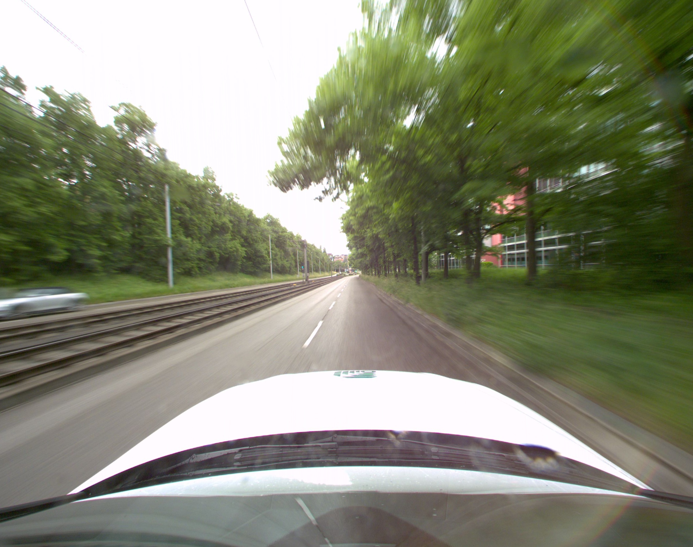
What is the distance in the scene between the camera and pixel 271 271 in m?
61.9

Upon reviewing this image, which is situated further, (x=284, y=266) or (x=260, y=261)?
(x=284, y=266)

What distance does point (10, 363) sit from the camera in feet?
15.8

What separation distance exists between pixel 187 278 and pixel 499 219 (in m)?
34.9

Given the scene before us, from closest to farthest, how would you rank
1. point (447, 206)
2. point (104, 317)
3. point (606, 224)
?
1. point (447, 206)
2. point (606, 224)
3. point (104, 317)

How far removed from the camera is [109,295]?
63.8ft

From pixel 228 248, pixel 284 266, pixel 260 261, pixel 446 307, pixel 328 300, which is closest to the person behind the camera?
pixel 446 307

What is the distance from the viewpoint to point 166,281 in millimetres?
27872

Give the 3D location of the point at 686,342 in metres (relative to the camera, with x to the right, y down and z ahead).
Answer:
(3.77, 0.78, 2.91)

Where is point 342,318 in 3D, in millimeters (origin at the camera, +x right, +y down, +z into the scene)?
(-305, 1596, 9064)

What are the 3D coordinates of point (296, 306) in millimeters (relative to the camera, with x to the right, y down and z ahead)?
(-2703, 1662, 12716)

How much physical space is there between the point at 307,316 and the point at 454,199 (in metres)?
6.18

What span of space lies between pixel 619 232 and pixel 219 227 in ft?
147

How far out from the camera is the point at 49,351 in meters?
5.54

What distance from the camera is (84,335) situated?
7.20 m

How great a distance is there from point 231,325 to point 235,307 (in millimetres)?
5629

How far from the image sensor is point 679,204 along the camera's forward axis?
8.15 metres

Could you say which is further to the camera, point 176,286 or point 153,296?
point 176,286

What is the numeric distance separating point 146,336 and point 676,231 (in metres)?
15.7

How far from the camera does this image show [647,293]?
8366mm

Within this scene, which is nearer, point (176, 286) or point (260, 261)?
point (176, 286)

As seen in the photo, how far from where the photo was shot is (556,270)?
1076cm

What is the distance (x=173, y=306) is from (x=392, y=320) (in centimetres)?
1252
